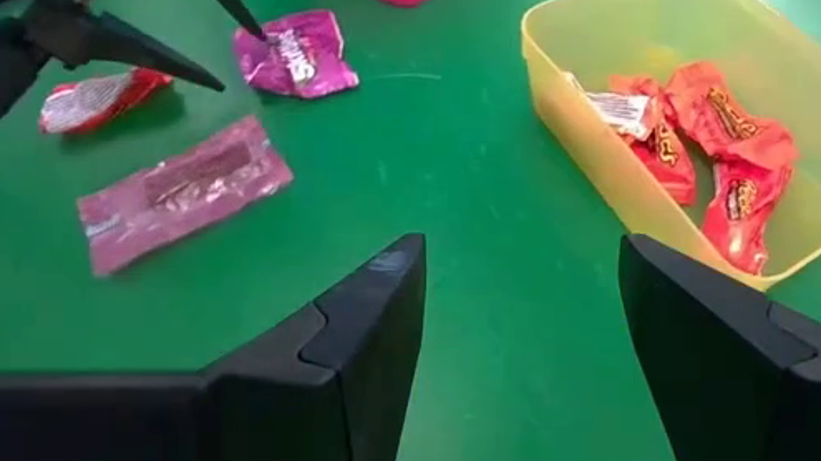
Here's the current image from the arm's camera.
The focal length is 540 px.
Which side of the small red packet located at (x=98, y=100) is its near side to the gripper, left or right, as the camera sees it?
Options: left | right
right
From the camera's view, does putting your hand on the right side of the magenta packet located at (x=296, y=52) and pushing move the magenta packet located at (x=296, y=52) toward the small red packet located at (x=98, y=100)?
Options: no | yes
yes
